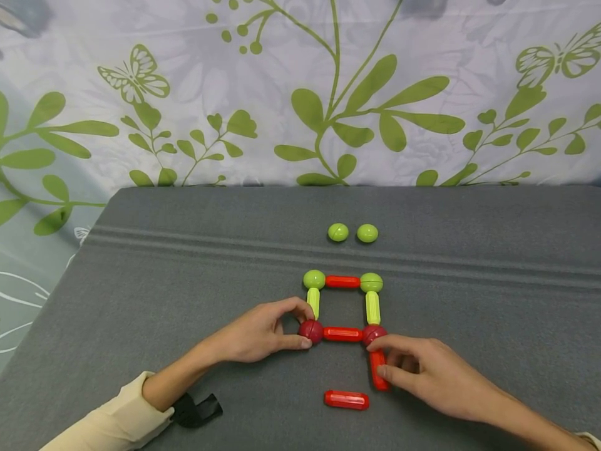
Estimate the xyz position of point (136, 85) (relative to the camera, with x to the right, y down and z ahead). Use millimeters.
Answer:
(-256, -242, 454)

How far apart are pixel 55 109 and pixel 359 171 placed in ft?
1.814

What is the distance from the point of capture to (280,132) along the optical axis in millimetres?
521

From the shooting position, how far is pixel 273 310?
1.224 ft

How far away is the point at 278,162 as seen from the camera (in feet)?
1.906

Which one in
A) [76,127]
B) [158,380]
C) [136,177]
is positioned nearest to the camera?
[158,380]

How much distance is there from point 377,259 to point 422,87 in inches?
11.69

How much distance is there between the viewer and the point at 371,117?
48.5 cm

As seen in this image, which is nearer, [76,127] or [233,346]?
[233,346]

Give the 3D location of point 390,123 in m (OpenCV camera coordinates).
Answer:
(0.149, -0.187, 0.489)

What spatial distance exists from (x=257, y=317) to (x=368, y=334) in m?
0.149

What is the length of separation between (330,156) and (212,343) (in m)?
0.407

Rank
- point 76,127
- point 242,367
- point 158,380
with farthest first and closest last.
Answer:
1. point 76,127
2. point 242,367
3. point 158,380

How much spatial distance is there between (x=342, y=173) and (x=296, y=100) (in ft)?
0.612

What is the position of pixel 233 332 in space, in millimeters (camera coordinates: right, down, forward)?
(-78, 139, 341)

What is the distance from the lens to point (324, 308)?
0.444m

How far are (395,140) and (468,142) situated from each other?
121 millimetres

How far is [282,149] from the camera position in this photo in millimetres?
556

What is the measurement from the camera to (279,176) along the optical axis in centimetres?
61.5

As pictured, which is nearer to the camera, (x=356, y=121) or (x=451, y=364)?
(x=451, y=364)

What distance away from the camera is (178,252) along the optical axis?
52.2cm

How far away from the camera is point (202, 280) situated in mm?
485

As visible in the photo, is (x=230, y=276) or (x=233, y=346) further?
(x=230, y=276)
